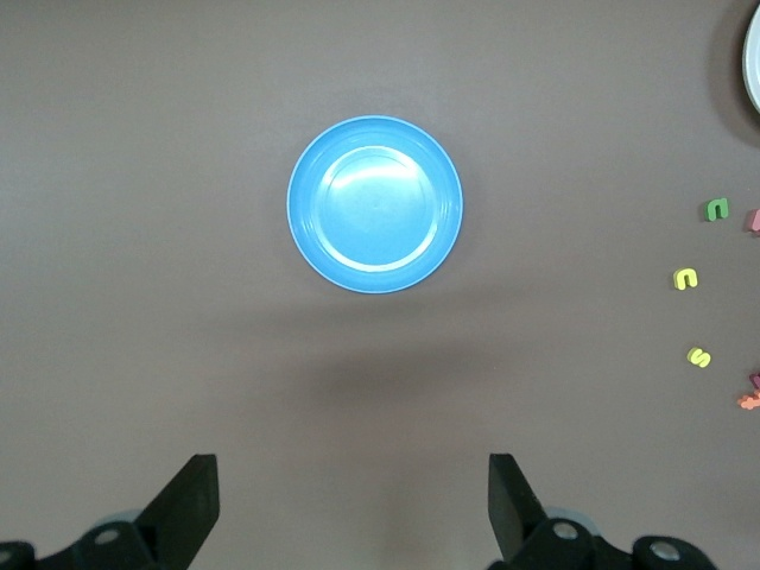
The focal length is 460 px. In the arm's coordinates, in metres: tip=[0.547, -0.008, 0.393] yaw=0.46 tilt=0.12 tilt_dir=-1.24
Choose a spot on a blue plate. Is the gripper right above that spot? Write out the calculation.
Blue plate: at (375, 189)
Where the gripper would land: (379, 273)
Gap right in the image ~ -0.003 m
Gap up in the image ~ 0.097 m
Image right, in the arm's axes = (cos(yaw), sin(yaw)) = (cos(0.46), sin(0.46)) = (0.896, 0.444)
Image up, in the arm's axes = (-sin(yaw), cos(yaw)) = (-0.444, 0.896)
Move = gap right * image right + gap up * image up = -0.003 * (0.896, 0.444) + 0.097 * (-0.444, 0.896) = (-0.046, 0.086) m
Target = tip + move = (0.547, -0.008) + (-0.046, 0.086) = (0.501, 0.078) m
Length of the move = sqrt((-0.046)**2 + 0.086**2) = 0.098 m
Lined up (within 0.02 m)? 0.098 >= 0.02, so no
